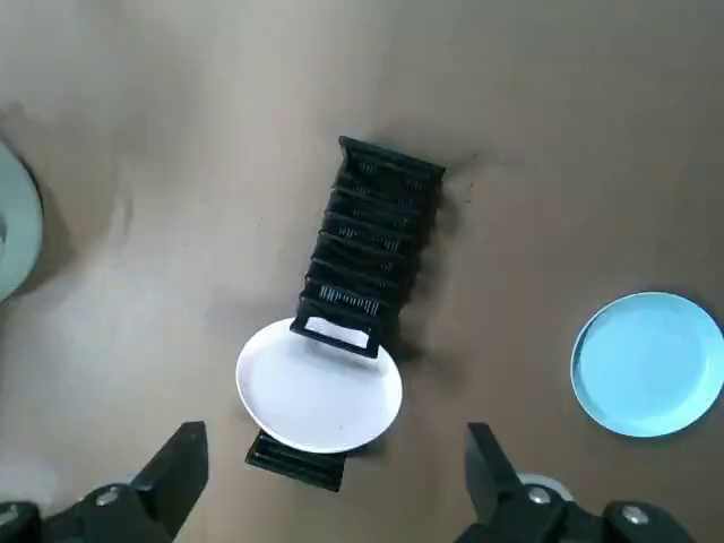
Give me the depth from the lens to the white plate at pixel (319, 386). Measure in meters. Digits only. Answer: 0.498
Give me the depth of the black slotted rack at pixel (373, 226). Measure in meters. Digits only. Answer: 0.514
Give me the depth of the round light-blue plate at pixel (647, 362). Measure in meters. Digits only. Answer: 0.549
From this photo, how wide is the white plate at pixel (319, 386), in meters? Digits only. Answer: 0.184
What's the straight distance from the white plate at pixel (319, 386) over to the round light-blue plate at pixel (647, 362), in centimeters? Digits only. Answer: 41.3
